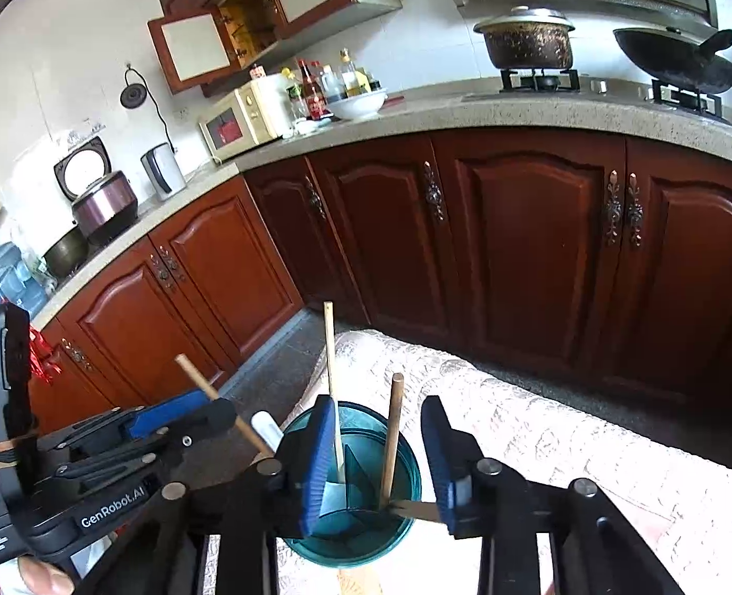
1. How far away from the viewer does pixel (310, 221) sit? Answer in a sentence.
From the lens, pixel (310, 221) is about 105.8 cm away.
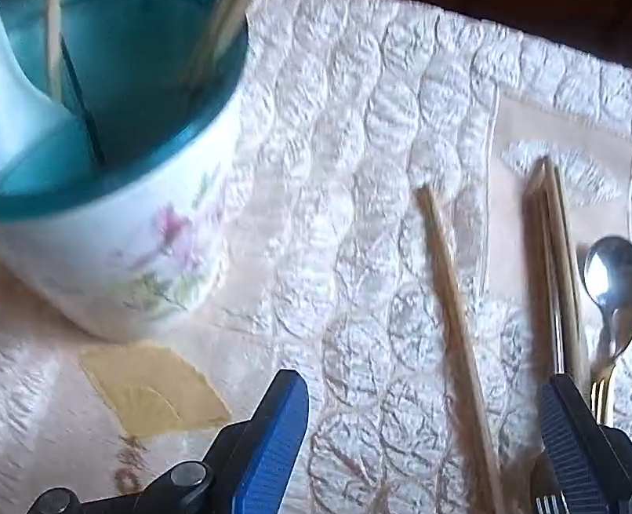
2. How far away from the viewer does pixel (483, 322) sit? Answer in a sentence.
From the lens, pixel (483, 322) is about 21.8 cm away.
